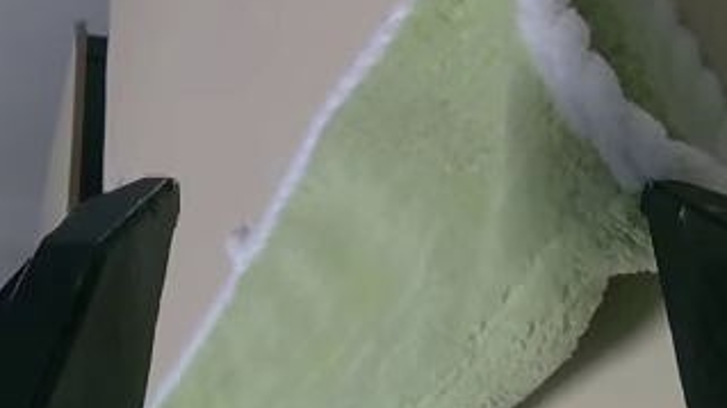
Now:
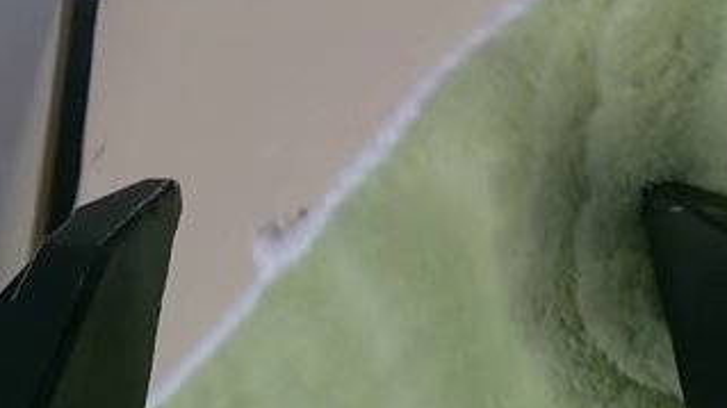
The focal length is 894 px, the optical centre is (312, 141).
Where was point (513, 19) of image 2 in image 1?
[372, 60]
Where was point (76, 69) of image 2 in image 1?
[89, 109]
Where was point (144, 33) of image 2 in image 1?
[144, 74]
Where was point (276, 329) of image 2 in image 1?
[248, 311]
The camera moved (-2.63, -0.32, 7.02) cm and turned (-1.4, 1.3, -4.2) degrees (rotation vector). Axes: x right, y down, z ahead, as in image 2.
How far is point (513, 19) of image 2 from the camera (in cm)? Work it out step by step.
Match in image 1: (372, 60)
Lens distortion: small
Without the rotation = (372, 60) rotated by (1.4, -1.3, 4.2) degrees = (358, 42)
Parallax in x = 358 - 513 = -155 px
Pixels from centre = 358 - 312 = 46 px
Depth = (focal length * move right - pixels from centre * move ahead) / parallax = (894 * (-2.63) - 46 * 7.02) / (-155) = (-2351.22 - 322.92) / (-155) = -2674.14 / (-155) = 17.3 cm
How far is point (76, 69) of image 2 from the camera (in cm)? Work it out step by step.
Match in image 1: (89, 109)
Lens distortion: small
Without the rotation = (89, 109) rotated by (1.4, -1.3, 4.2) degrees = (71, 70)
Parallax in x = 71 - 76 = -5 px, too small to triangulate
Estimated depth ≈ 150.0 cm
